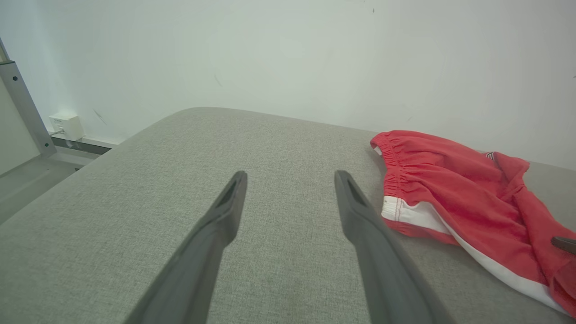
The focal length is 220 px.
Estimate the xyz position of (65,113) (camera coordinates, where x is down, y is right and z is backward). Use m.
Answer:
(-0.227, -0.868, -0.800)

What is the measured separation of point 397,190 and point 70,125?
1.137 meters

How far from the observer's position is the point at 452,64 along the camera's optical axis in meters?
0.552

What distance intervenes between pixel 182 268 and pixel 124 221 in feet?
0.713

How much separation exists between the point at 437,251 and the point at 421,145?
0.148 m

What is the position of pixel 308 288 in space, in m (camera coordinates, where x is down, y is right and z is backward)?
(0.102, 0.017, -0.188)

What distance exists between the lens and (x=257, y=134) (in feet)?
1.296

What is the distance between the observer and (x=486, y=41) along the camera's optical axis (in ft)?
1.688

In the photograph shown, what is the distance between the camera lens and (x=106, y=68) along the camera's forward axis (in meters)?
0.686

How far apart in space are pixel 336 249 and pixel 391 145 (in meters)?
0.190

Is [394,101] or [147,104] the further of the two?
[147,104]

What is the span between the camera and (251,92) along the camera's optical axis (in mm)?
663

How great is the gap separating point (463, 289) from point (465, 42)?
0.611 metres

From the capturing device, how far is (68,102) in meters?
0.773

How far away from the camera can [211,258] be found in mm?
70

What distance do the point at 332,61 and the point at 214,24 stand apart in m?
0.337

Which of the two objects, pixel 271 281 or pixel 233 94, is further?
pixel 233 94

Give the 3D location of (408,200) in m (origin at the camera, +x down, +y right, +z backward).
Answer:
(0.030, 0.124, -0.224)

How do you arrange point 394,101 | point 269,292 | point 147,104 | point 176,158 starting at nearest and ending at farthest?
point 269,292 < point 176,158 < point 394,101 < point 147,104

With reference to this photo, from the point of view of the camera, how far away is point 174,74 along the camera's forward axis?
66.8cm

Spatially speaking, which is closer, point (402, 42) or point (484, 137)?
point (402, 42)

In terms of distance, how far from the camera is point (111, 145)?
829 mm

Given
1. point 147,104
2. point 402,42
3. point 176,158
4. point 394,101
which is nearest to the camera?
point 176,158
